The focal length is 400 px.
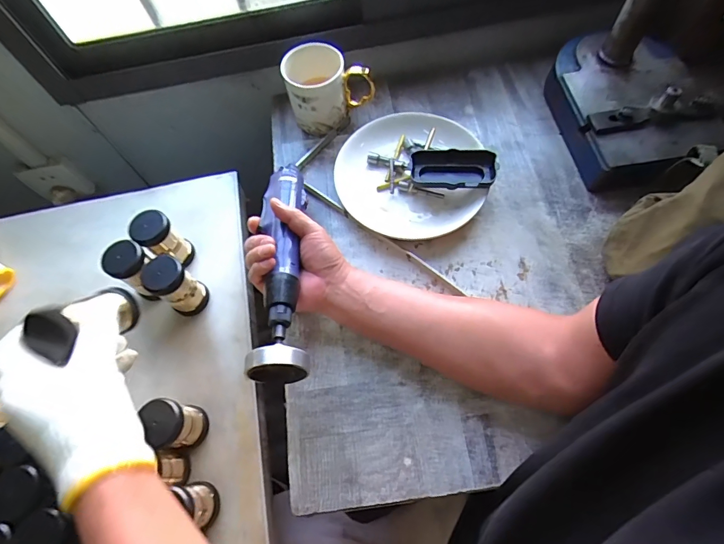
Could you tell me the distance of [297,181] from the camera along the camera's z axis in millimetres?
512

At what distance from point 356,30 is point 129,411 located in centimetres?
55.6

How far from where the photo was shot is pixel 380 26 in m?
0.58

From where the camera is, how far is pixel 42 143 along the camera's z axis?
65.9 centimetres

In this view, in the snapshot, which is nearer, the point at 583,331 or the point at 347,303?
the point at 583,331

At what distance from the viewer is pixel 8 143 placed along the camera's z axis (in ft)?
2.08

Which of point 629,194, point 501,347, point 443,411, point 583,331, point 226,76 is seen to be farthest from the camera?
point 226,76

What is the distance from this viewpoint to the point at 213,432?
451 millimetres

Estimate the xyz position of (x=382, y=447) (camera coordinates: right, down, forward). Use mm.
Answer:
(23, 188, 435)

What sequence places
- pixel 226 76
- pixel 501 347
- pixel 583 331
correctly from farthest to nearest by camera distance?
pixel 226 76, pixel 501 347, pixel 583 331

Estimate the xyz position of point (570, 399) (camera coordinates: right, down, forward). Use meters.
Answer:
(0.194, 0.119, 0.377)

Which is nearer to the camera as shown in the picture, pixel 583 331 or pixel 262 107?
pixel 583 331

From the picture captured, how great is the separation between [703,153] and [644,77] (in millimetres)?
161

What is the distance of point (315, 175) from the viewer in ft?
1.93

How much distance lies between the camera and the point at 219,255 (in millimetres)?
554

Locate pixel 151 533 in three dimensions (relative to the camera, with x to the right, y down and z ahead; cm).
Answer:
(-13.9, 17.2, 26.6)

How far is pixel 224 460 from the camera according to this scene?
1.452 ft

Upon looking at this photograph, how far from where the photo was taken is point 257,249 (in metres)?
0.44

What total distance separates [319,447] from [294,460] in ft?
0.09

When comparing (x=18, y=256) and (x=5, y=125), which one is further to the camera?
(x=5, y=125)

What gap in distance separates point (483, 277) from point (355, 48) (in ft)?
1.33

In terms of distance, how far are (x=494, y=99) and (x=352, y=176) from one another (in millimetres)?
273

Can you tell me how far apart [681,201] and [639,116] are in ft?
0.58
